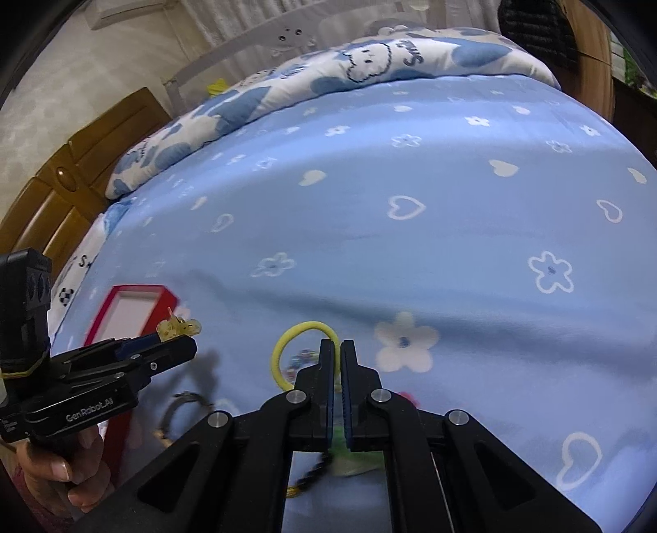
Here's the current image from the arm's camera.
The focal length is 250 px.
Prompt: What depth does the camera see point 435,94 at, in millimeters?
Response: Measured from the camera, point 435,94 is 430 millimeters away.

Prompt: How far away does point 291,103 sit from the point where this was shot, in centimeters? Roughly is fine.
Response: From where the picture was taken, point 291,103 is about 67 centimeters away.

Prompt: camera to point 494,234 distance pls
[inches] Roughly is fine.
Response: The z-distance from the camera to point 494,234 is 7 inches.

